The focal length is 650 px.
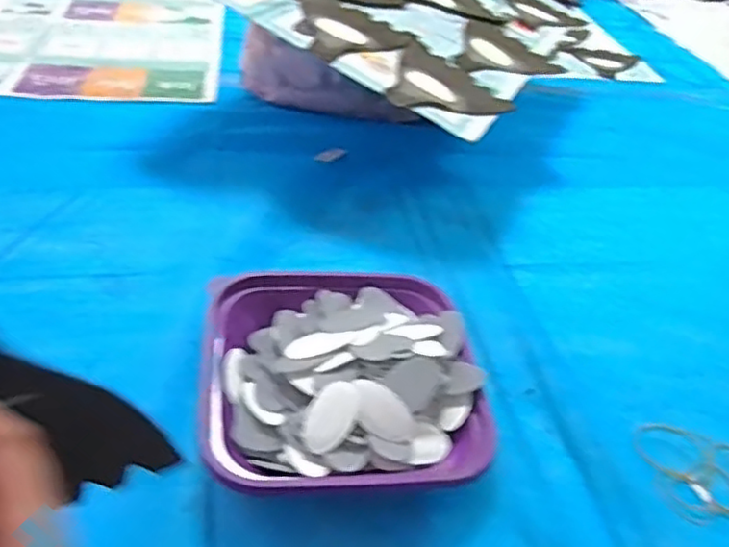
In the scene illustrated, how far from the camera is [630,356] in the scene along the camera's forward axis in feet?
1.698

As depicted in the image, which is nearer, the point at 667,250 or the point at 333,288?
the point at 333,288

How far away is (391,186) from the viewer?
2.198 ft

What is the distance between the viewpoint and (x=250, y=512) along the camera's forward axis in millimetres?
390

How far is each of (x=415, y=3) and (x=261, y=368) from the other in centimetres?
46.7

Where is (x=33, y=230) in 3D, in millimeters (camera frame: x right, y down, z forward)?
(-289, -38, 564)

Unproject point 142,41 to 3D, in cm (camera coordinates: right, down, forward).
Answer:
(-30.1, -31.5, 88.0)

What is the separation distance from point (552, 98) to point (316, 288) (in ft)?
1.749

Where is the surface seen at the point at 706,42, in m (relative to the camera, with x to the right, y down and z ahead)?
(0.602, -0.407, 1.142)

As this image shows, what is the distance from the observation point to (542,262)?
60.5 centimetres

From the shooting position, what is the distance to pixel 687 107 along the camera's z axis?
0.905 metres

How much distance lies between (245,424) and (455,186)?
1.229 ft

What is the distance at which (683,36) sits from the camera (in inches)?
45.76

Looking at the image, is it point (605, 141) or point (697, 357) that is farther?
point (605, 141)

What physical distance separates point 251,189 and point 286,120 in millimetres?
157

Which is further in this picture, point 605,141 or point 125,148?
point 605,141

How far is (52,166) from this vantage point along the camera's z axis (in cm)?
63.5

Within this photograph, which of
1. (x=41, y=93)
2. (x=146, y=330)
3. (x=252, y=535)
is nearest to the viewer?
(x=252, y=535)

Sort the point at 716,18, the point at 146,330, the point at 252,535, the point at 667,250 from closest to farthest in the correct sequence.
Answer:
the point at 252,535, the point at 146,330, the point at 667,250, the point at 716,18

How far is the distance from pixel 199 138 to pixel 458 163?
28.2 centimetres

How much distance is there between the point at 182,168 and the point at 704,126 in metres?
0.672

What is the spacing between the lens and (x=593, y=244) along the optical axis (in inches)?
24.89

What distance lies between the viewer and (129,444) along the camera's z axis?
336mm
